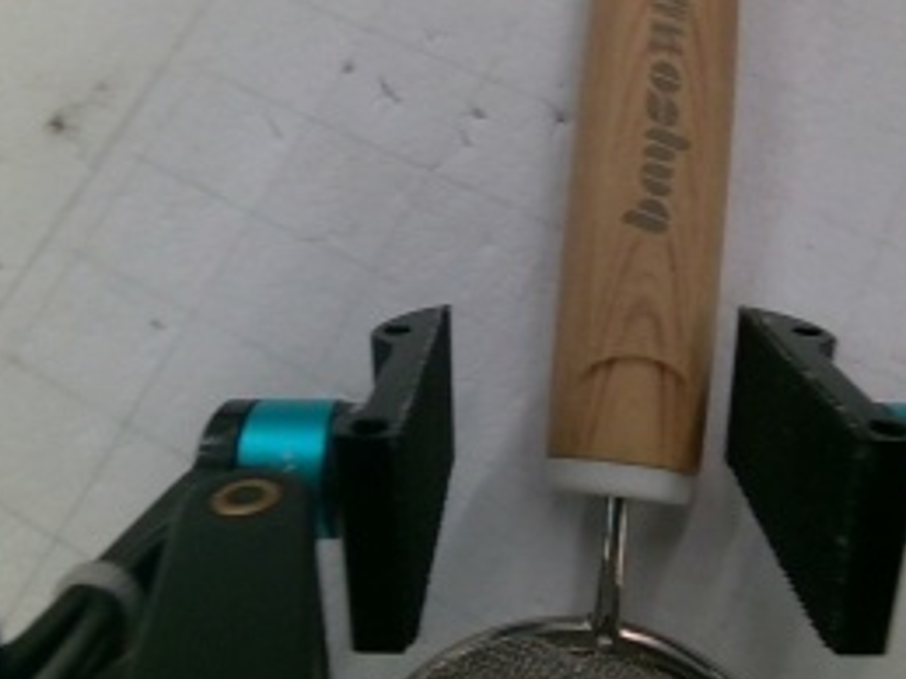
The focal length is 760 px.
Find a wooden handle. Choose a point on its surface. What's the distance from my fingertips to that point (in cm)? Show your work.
Where the fingertips would meet: pixel (586, 383), depth ≈ 11.4 cm
Wooden handle: pixel (641, 253), depth ≈ 10.4 cm
Forward = object depth - fingertip depth = 10.4 - 11.4 = -1.0 cm
Right of the fingertips ≈ 0.7 cm
Down from the fingertips ≈ -1.8 cm
Distance = √(forward² + right² + down²) = √((-1.0)² + 0.7² + (-1.8)²) = 2.2 cm
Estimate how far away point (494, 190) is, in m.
0.13
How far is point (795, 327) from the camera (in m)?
0.09
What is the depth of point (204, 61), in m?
0.14
